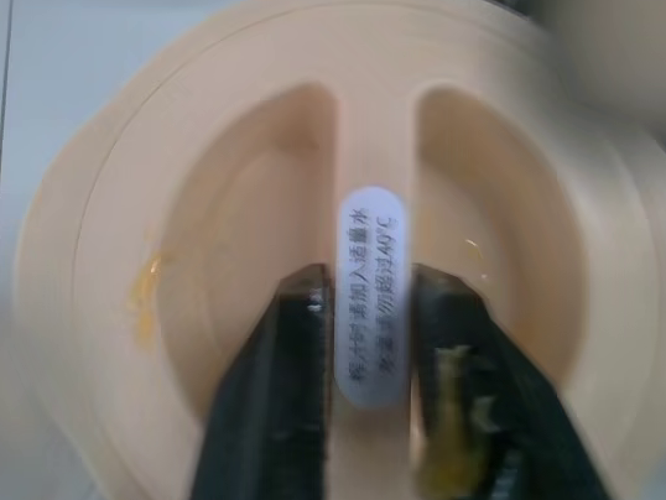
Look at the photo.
the point at (352, 379) camera depth ... 3.5 in
the point at (301, 6) camera depth ... 4.5 in
the point at (466, 165) camera depth ... 4.9 in
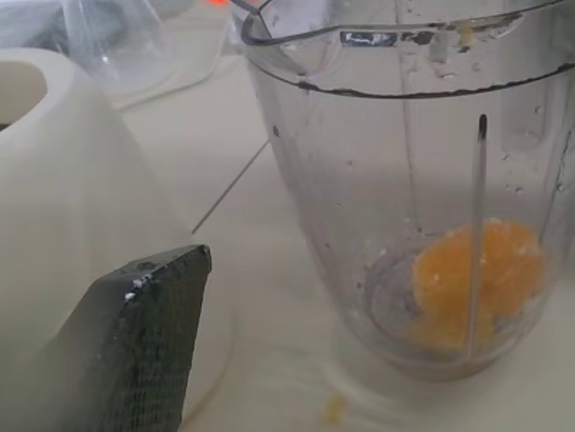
the point at (100, 57) camera depth ... 22.7 in
the point at (212, 218) camera depth ... 14.7 in
the point at (279, 9) camera depth ... 8.4 in
